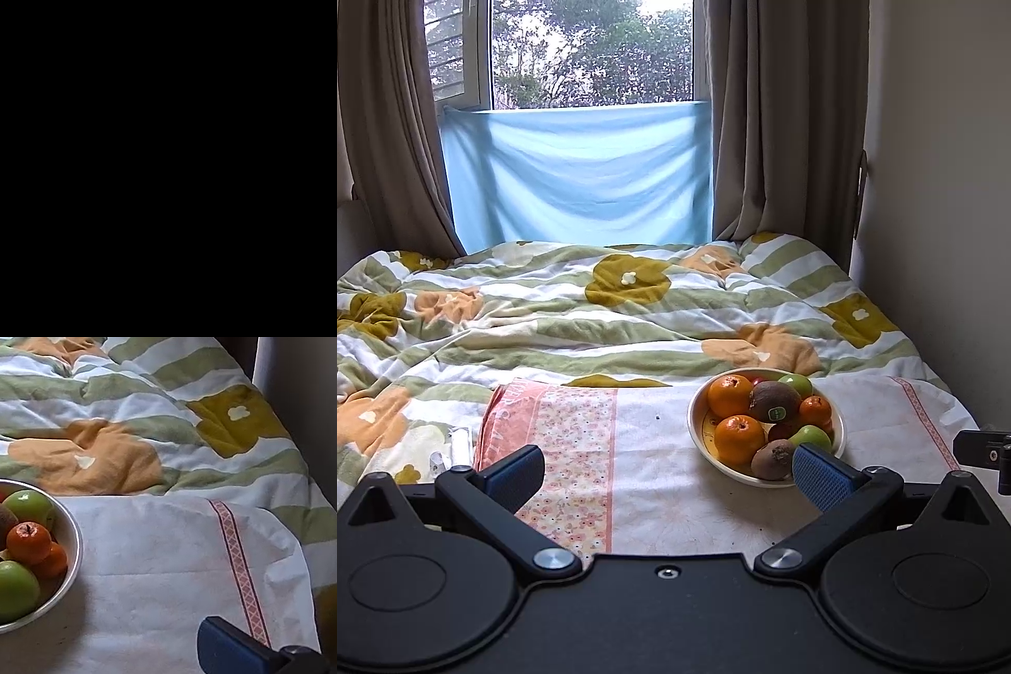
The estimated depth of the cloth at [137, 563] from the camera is 478 mm.
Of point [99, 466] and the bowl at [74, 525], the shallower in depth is the bowl at [74, 525].
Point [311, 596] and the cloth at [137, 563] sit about 179 mm from each other.
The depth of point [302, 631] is 413 mm.
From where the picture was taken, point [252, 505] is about 797 mm away.
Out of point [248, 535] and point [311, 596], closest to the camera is point [311, 596].
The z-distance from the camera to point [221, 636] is 124 mm.
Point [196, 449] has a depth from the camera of 932 mm.
